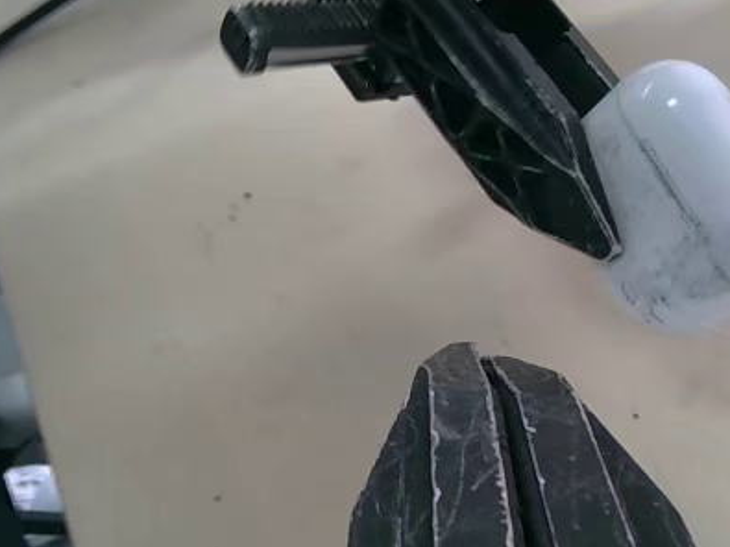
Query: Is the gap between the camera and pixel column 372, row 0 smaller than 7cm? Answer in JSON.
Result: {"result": false}
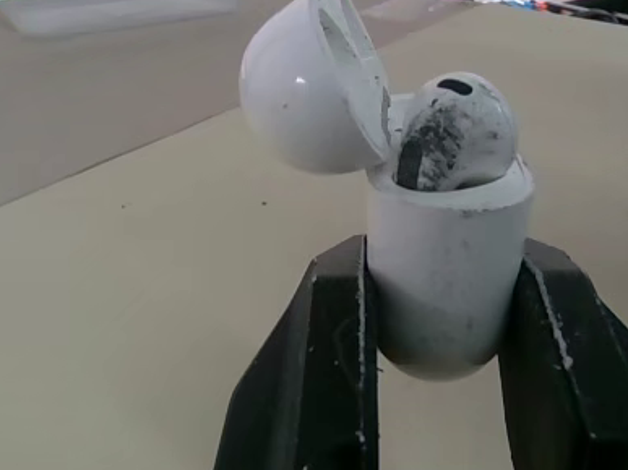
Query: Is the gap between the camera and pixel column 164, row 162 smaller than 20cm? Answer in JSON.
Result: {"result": false}
